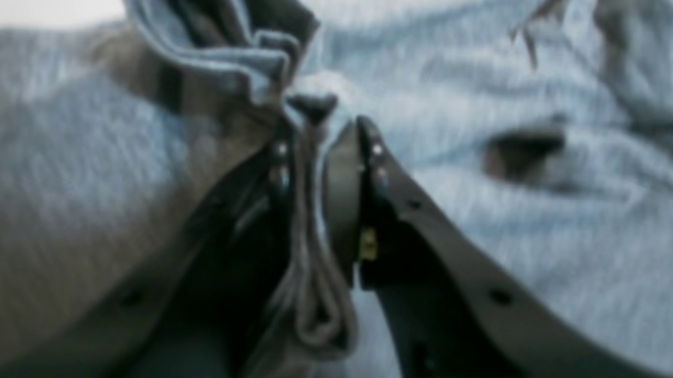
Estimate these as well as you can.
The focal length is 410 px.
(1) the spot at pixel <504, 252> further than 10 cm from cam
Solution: yes
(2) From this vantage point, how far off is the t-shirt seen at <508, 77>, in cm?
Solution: roughly 16.0 cm
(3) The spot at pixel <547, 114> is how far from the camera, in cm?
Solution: roughly 16.4 cm
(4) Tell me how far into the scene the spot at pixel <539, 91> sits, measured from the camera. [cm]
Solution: roughly 16.2 cm
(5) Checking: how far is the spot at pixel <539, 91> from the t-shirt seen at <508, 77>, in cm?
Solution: roughly 1.4 cm
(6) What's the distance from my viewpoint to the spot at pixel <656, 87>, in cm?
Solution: roughly 17.2 cm
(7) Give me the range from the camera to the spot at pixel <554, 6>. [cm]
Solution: roughly 16.7 cm
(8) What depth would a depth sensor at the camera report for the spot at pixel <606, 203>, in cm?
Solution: roughly 16.8 cm
